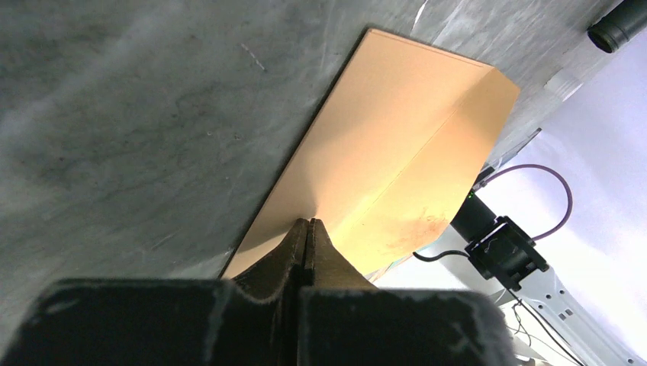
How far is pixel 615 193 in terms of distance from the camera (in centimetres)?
61.1

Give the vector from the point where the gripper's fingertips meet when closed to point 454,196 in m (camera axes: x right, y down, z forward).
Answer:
(0.084, -0.011, 0.046)

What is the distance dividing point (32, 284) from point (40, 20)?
6.1 centimetres

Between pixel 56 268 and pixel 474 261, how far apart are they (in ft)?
1.72

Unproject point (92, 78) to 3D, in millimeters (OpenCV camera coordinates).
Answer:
(-33, -15, 46)

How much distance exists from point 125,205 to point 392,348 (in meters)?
0.06

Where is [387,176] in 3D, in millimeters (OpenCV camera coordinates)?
(36, -5, 182)

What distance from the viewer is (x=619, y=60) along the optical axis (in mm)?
539

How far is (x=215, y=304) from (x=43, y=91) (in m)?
0.04

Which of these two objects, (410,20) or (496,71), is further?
(496,71)

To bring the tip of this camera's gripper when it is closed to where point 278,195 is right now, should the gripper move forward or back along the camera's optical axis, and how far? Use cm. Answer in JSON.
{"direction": "back", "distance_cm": 3.7}

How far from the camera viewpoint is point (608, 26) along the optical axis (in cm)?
21.1

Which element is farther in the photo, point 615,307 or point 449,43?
point 615,307

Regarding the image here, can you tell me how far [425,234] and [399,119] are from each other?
0.364 feet

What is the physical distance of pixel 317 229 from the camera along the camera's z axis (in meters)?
0.12

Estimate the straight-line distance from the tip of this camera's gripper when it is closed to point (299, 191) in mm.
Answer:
32

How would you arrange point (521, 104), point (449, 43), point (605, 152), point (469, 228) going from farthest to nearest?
point (605, 152)
point (469, 228)
point (521, 104)
point (449, 43)

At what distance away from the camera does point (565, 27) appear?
0.18m

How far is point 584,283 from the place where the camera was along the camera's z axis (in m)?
0.71

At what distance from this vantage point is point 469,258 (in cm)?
51.0

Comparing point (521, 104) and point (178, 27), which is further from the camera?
point (521, 104)

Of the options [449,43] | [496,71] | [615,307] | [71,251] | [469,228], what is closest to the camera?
[71,251]

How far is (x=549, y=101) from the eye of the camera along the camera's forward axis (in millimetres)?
410

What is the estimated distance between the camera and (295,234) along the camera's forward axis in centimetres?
11.6

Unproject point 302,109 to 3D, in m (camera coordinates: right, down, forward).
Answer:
(-0.005, -0.019, 0.085)

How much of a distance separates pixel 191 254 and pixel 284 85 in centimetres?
6.7

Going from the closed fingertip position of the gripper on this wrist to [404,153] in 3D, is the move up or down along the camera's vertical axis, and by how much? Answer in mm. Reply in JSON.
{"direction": "up", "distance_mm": 34}
